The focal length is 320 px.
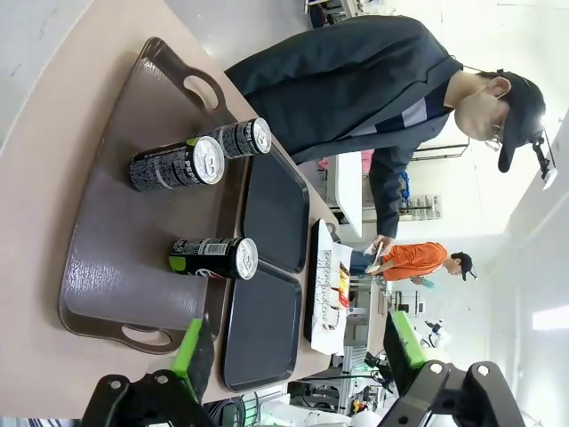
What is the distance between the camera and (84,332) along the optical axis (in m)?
0.271

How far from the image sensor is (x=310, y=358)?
0.909 m

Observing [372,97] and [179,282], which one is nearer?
[179,282]

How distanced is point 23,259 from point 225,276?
0.240 m

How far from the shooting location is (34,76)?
0.237 m

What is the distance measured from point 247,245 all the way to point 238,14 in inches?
86.33

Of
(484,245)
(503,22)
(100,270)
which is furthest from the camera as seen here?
(484,245)

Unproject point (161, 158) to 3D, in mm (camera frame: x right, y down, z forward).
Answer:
(-136, -66, 334)

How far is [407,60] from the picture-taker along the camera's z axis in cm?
66.3

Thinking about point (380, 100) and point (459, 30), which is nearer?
point (380, 100)

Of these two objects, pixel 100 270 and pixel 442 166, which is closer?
pixel 100 270

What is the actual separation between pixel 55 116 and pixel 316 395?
3.643m

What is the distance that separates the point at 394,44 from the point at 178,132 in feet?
1.790

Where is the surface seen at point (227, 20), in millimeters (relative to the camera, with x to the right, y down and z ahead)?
(-384, -1327, 1855)

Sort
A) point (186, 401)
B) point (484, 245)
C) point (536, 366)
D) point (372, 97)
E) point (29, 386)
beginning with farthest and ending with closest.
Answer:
point (484, 245), point (536, 366), point (372, 97), point (29, 386), point (186, 401)

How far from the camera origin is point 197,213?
19.03 inches

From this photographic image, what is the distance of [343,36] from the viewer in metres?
0.664

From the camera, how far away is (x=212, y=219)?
51.6 cm

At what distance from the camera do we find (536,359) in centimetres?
304.1

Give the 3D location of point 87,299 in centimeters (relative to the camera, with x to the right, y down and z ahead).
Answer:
(-21.3, 8.8, 29.6)

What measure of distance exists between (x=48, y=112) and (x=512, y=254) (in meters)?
5.153

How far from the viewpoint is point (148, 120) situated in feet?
1.292

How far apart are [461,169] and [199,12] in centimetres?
378.9
